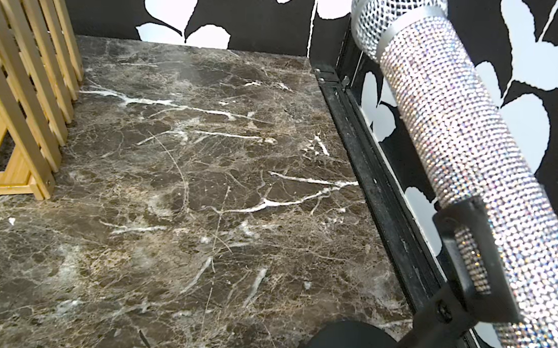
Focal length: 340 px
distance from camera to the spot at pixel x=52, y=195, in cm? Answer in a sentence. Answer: In this image, the depth of the spot at pixel x=52, y=195 is roughly 36.6 centimetres.
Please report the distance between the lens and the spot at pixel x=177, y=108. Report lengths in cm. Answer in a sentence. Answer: The spot at pixel x=177, y=108 has a depth from the camera of 48.6 centimetres.
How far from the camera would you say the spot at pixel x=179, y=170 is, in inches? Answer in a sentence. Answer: The camera sees the spot at pixel x=179, y=170 at a depth of 16.3 inches.
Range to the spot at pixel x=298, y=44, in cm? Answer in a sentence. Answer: The spot at pixel x=298, y=44 has a depth from the camera of 63.7 centimetres.
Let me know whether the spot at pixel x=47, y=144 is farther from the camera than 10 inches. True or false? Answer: True
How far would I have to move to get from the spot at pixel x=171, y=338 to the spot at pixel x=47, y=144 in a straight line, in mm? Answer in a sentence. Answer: distance from the spot at pixel x=171, y=338 to the spot at pixel x=47, y=144 is roughly 220 millimetres
